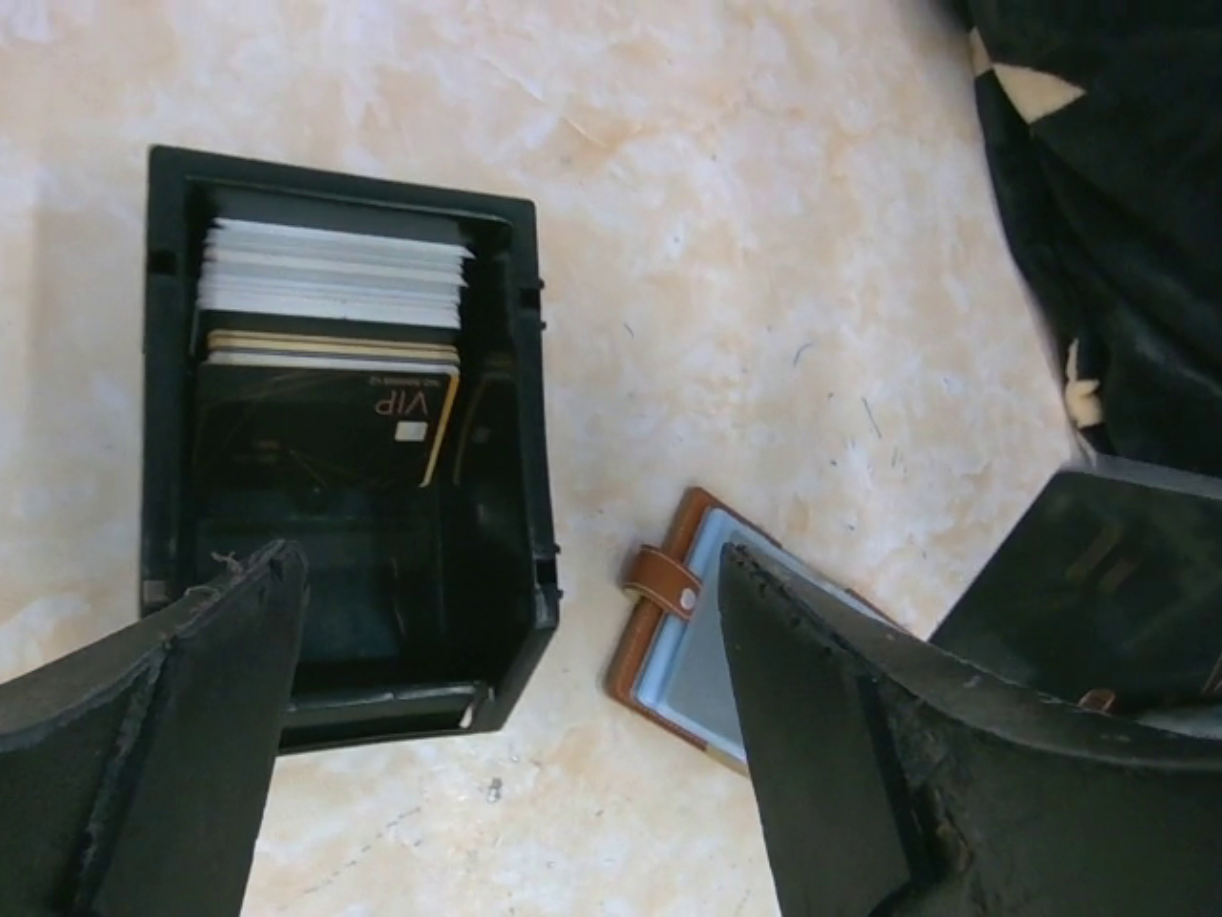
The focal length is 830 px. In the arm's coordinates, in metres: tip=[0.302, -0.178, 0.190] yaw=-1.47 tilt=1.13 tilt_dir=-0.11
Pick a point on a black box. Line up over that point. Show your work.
Black box: pixel (432, 616)
Where the gripper would land: (322, 602)
Error right in the image ≈ 0.043 m
Error up in the image ≈ -0.004 m
Image right, in the arm's axes = (cos(yaw), sin(yaw)) = (cos(-1.47), sin(-1.47)) = (0.101, -0.995)
Image up, in the arm's axes = (-sin(yaw), cos(yaw)) = (0.995, 0.101)
Move = error right · image right + error up · image up = 0.043 · (0.101, -0.995) + (-0.004) · (0.995, 0.101) = (0.000, -0.043) m
New position = tip + move = (0.302, -0.178) + (0.000, -0.043) = (0.302, -0.221) m
Length of the move = √(0.000² + (-0.043)²) = 0.043 m
Lined up before moving (within 0.02 m)? 0.043 ≥ 0.02, so no
